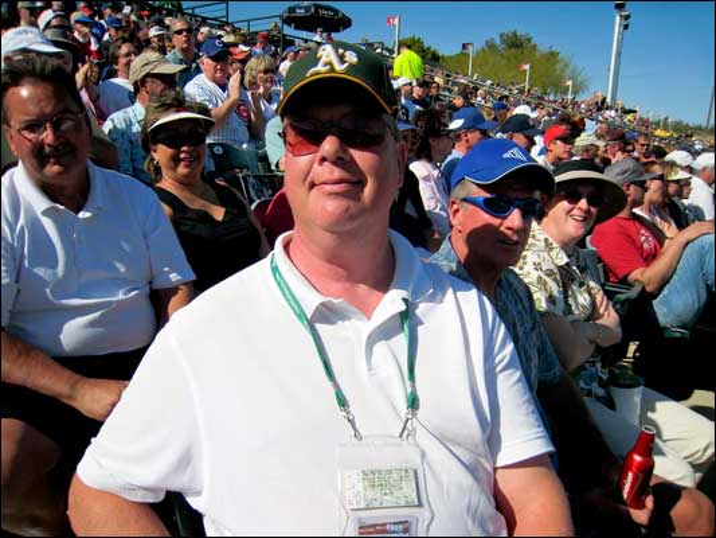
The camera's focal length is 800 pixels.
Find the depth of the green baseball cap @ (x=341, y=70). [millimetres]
1134 mm.
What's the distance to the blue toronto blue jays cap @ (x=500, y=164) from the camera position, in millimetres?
Around 1611 mm.
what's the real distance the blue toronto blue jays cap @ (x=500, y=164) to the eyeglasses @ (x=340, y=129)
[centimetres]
It's about 55.7 cm.
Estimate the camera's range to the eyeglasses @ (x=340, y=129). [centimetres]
Approximately 115.0 cm.
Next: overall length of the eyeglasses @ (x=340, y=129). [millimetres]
It's 150 mm long.
